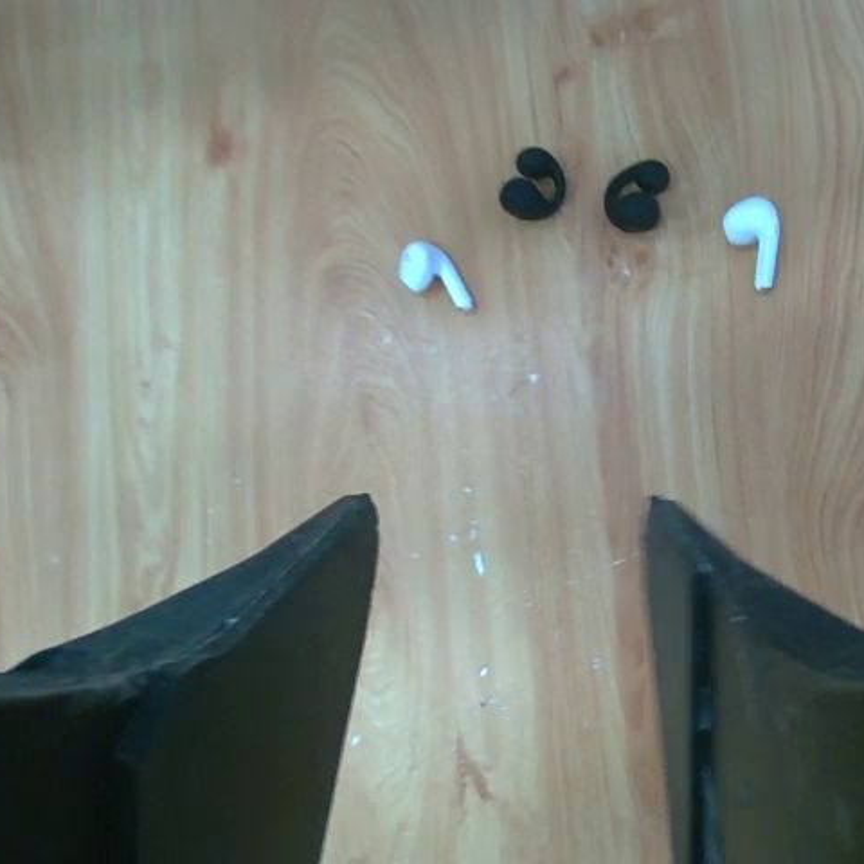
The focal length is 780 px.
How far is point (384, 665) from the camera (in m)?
0.282
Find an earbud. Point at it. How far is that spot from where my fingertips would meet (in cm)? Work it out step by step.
Where the fingertips would meet: at (499, 521), depth ≈ 14.9 cm
Earbud: at (630, 207), depth ≈ 27.4 cm
Ahead = object depth − fingertip depth = 27.4 − 14.9 = 12.5 cm
Right of the fingertips ≈ 4.2 cm
Down from the fingertips ≈ -9.6 cm
Distance = √(ahead² + right² + down²) = √(12.5² + 4.2² + (-9.6)²) = 16.3 cm
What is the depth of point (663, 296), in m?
0.280
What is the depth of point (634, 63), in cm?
29.0
